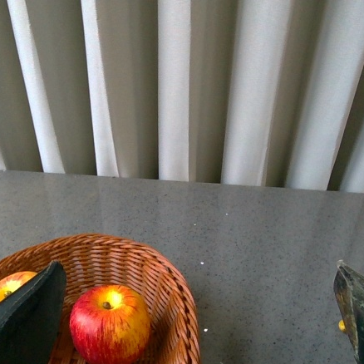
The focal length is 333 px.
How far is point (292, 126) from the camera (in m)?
0.65
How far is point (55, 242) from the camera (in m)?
0.40
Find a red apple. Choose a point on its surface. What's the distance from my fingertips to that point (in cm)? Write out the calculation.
Where the fingertips would meet: at (195, 273), depth ~ 10.2 cm
Red apple: at (109, 325), depth ~ 28.1 cm
Forward = object depth - fingertip depth = 28.1 - 10.2 = 17.9 cm
Right of the fingertips ~ -5.8 cm
Down from the fingertips ~ 8.2 cm
Straight-line distance = sqrt(forward**2 + right**2 + down**2) = sqrt(17.9**2 + (-5.8)**2 + 8.2**2) = 20.5 cm
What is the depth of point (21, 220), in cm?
56.9
